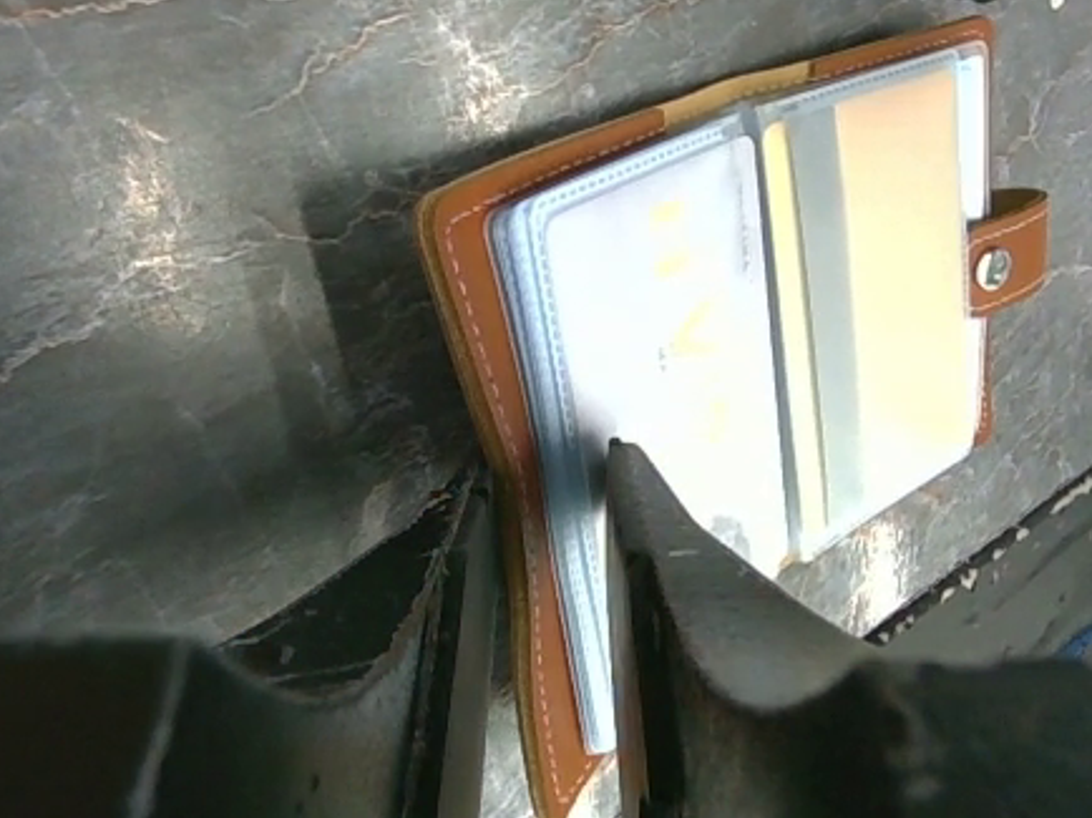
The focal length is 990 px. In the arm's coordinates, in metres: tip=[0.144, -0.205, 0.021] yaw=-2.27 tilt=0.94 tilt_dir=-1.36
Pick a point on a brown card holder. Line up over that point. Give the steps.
Brown card holder: at (456, 210)
Going straight down, the gripper lands at: (550, 475)
Offset right in the picture: about -0.015 m
Offset up in the picture: about 0.040 m
Picture right, in the arm's axes = (cos(yaw), sin(yaw)) = (cos(-2.27), sin(-2.27)) = (-0.644, -0.765)
Picture up, in the arm's axes = (-sin(yaw), cos(yaw)) = (0.765, -0.644)
Move = offset right * picture right + offset up * picture up = -0.015 * (-0.644, -0.765) + 0.040 * (0.765, -0.644) = (0.040, -0.014) m
Goal = tip + move = (0.144, -0.205) + (0.040, -0.014) = (0.184, -0.219) m
Distance to move = sqrt(0.040^2 + (-0.014)^2) = 0.042 m
Lined up to begin with (within 0.02 m)? 0.042 >= 0.02, so no
